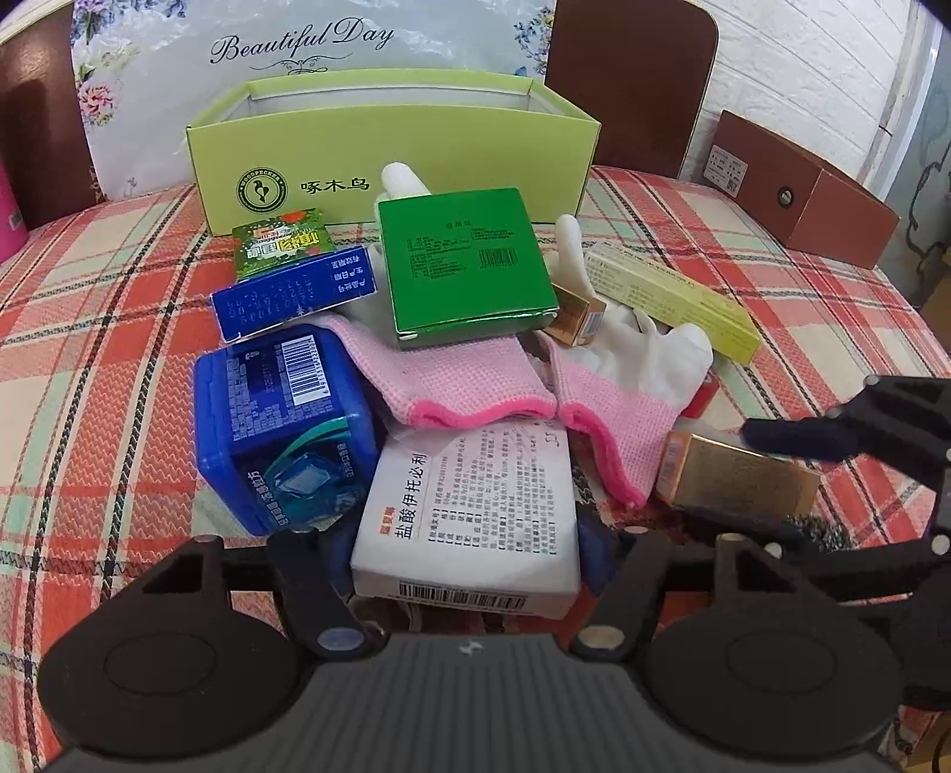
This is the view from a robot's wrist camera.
**Say someone nudges the blue packet @ (285, 444) straight away from the middle of the picture. Would it slide left or right?**
Left.

**Which side of the blue packet @ (285, 444) would you tap to send it toward the middle of the picture, left or right?**
Left.

